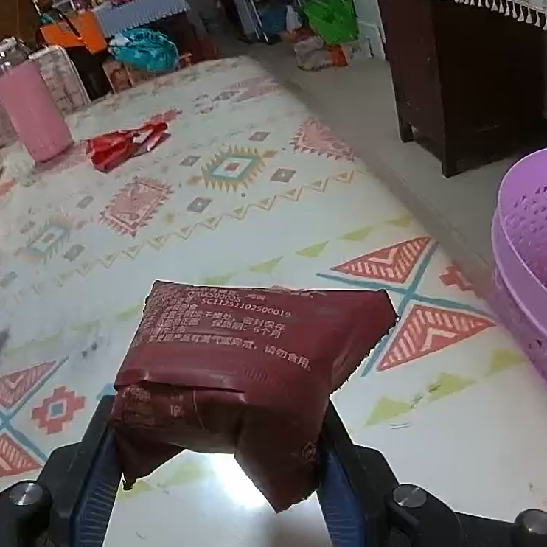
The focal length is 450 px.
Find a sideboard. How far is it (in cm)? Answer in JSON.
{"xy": [502, 24], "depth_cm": 110.5}
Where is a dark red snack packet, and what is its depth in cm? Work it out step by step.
Pixel: (251, 363)
Edges: (123, 359), (329, 401)
Span in pixels = sqrt((329 - 123)**2 + (401 - 359)**2) = 210 px
Physical span ~ 4.8 cm
Distance from the camera = focal length * physical span / span in pixels = 450 * 4.8 / 210 = 10.3 cm
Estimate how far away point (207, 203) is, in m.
0.359
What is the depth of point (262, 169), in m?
0.375
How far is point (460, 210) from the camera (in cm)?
135.4
